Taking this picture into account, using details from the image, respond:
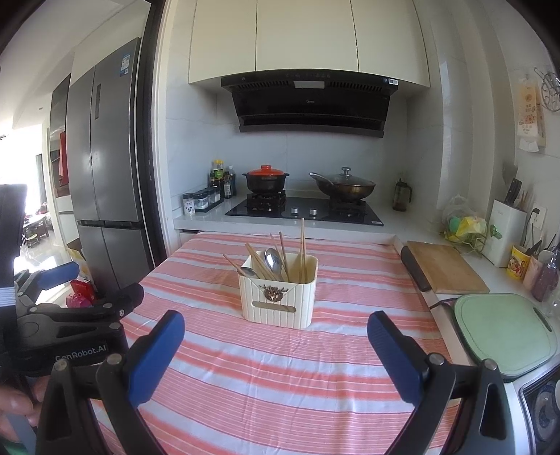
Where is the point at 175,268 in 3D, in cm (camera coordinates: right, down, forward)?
(-35.2, 13.4, 68.1)

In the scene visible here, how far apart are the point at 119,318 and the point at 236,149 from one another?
56.78 inches

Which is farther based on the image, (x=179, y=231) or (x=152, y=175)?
(x=179, y=231)

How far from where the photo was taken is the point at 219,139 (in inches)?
55.45

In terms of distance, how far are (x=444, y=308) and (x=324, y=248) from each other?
0.506 metres

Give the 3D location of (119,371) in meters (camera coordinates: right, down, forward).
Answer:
(-0.062, 0.054, 0.055)

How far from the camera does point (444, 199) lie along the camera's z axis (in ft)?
2.711

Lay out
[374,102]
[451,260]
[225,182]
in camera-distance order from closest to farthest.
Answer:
[451,260] < [374,102] < [225,182]

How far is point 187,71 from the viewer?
0.920 meters

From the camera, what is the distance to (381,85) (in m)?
0.827

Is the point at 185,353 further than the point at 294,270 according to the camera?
No

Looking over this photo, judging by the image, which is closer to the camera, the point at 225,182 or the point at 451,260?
the point at 451,260

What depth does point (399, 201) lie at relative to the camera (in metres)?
1.228

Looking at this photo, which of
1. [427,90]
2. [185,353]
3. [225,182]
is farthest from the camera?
[225,182]

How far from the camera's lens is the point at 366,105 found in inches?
40.84

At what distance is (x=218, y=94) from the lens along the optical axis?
4.237ft

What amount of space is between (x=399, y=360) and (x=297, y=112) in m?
1.300

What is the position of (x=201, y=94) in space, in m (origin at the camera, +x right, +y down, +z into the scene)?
(-0.463, -0.816, 1.111)

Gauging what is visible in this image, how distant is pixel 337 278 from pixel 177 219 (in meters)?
0.804

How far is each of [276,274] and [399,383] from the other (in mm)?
459

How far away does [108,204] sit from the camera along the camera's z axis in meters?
1.009

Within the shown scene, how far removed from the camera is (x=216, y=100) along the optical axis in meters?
1.308

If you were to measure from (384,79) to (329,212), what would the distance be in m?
0.748
